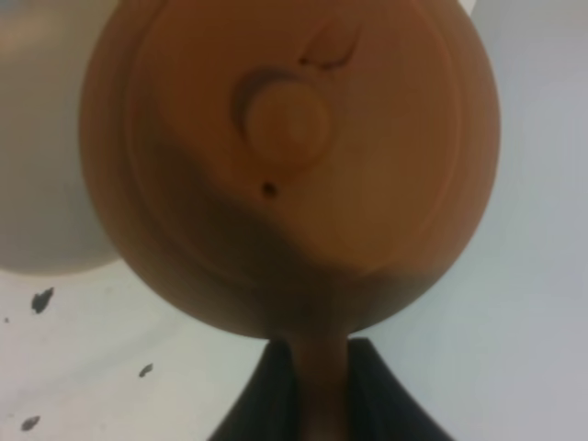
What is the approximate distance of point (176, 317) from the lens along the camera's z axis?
292 mm

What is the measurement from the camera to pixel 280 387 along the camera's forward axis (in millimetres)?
95

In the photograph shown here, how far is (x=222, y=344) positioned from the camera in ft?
1.117

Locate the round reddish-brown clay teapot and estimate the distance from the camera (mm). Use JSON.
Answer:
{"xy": [286, 164], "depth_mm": 147}

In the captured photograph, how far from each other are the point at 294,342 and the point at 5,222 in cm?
12.6

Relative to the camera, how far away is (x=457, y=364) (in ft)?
1.581

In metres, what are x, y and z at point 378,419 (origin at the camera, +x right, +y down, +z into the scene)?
(0.012, 0.030, 0.085)

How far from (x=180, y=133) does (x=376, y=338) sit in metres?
0.385

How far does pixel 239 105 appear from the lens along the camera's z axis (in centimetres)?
14.7

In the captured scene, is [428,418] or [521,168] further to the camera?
[521,168]

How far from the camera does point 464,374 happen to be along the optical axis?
0.482m

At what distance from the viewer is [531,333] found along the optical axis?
0.457 m

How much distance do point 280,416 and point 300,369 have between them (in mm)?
19

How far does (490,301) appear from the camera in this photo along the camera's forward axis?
1.502ft

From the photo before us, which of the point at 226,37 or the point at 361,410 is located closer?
the point at 361,410

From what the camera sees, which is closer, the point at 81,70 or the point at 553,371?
the point at 81,70

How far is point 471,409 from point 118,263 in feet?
1.207

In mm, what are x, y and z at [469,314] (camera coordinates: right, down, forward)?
(144, 77, 466)
